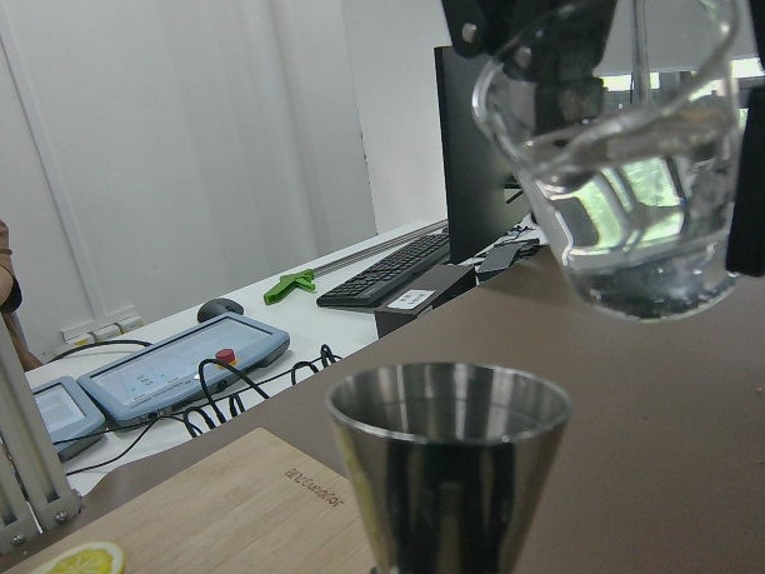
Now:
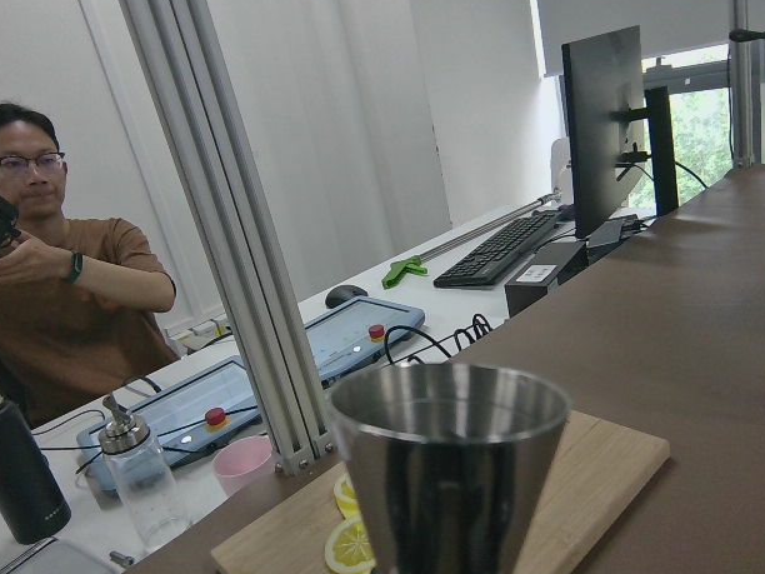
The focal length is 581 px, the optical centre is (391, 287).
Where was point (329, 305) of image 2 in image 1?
[199, 320]
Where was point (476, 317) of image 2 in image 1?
[324, 348]
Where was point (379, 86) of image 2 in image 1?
[308, 86]
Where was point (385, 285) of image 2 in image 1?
[267, 301]
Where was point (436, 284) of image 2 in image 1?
[319, 303]
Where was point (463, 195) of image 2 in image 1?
[390, 205]
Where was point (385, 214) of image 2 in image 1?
[311, 220]
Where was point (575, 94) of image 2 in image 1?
[448, 105]
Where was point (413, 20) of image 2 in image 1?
[342, 19]
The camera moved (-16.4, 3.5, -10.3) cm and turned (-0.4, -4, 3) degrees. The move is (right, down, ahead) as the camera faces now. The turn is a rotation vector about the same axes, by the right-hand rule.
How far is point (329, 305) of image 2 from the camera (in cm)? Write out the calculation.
In image 1: (199, 320)
Lens distortion: small
Without the rotation = (199, 320) rotated by (0.4, 4, -3) degrees = (245, 324)
Parallax in x = 245 - 329 = -84 px
Pixels from centre = 245 - 391 = -146 px
Depth = (focal length * move right - pixels from centre * move ahead) / parallax = (581 * (-16.4) - (-146) * (-10.3)) / (-84) = (-9528.4 - 1503.8) / (-84) = -11032.2 / (-84) = 131.3 cm
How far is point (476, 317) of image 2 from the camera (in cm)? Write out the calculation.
In image 1: (324, 348)
Lens distortion: small
Without the rotation = (324, 348) rotated by (0.4, 4, -3) degrees = (368, 346)
Parallax in x = 368 - 476 = -108 px
Pixels from centre = 368 - 391 = -23 px
Depth = (focal length * move right - pixels from centre * move ahead) / parallax = (581 * (-16.4) - (-23) * (-10.3)) / (-108) = (-9528.4 - 236.9) / (-108) = -9765.3 / (-108) = 90.4 cm
